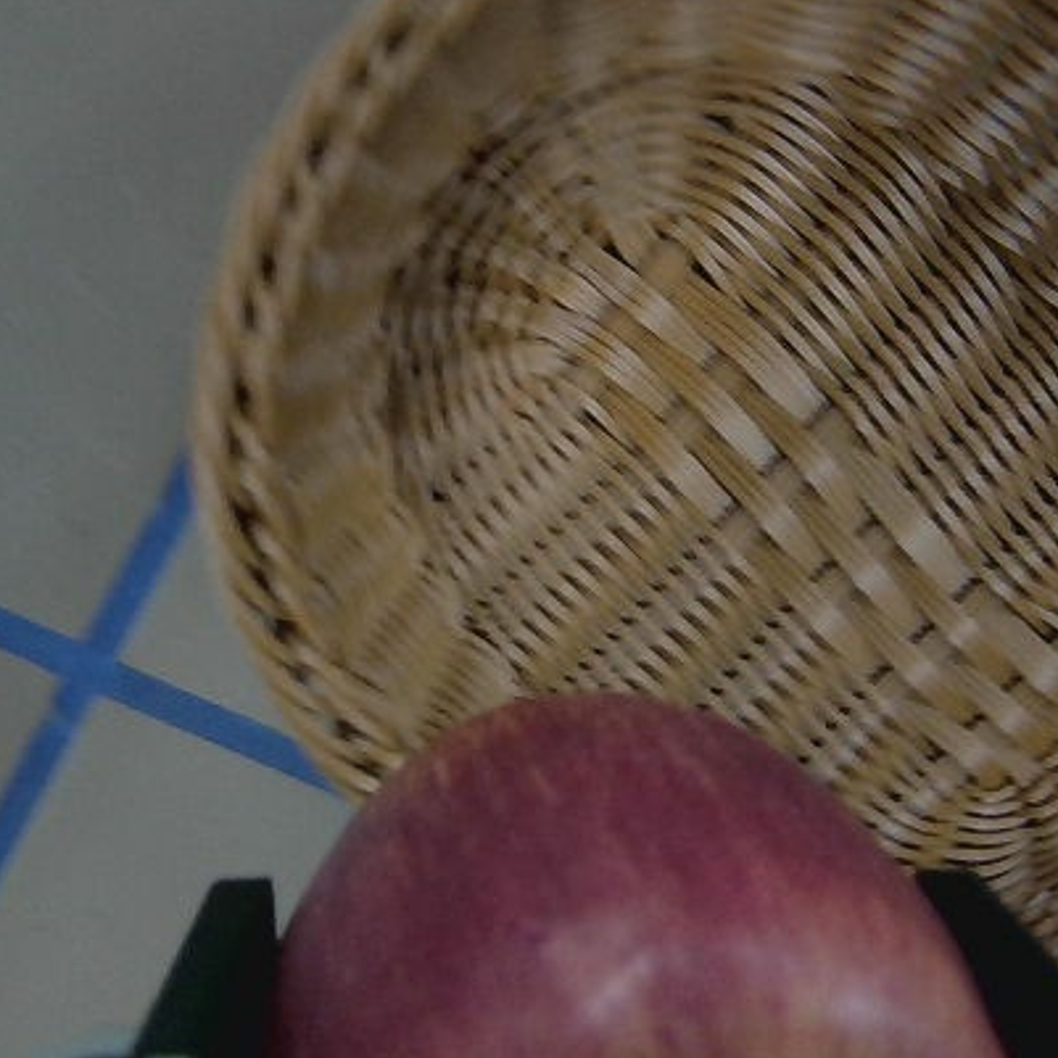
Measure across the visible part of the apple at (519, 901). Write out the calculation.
Actual span ≈ 6.8 cm
Edge pixels: (302, 901), (924, 901)
Span in pixels = 924 - 302 = 622 px
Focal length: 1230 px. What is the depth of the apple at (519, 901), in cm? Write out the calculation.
Depth = focal length * actual span / span in pixels = 1230 * 6.8 / 622 = 13.4 cm
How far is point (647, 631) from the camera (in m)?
0.320
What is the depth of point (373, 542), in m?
0.289
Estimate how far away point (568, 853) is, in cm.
12.8
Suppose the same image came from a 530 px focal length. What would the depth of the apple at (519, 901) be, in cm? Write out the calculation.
Depth = focal length * actual span / span in pixels = 530 * 6.8 / 622 = 5.8 cm
